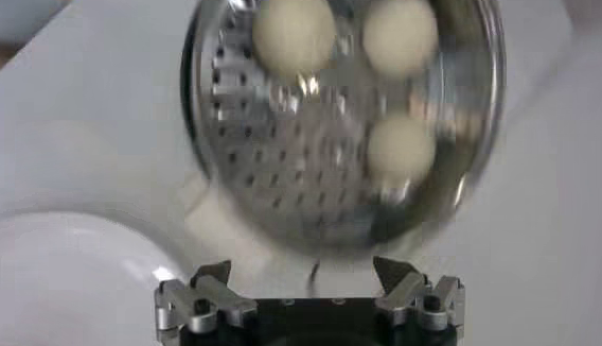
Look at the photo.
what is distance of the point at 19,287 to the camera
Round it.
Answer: Looks like 38 centimetres.
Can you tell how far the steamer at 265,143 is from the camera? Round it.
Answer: Around 33 centimetres.
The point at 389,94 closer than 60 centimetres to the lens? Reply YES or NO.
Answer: YES
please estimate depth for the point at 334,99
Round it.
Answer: Estimated at 35 centimetres.
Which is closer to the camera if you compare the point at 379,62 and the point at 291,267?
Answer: The point at 379,62, I think.
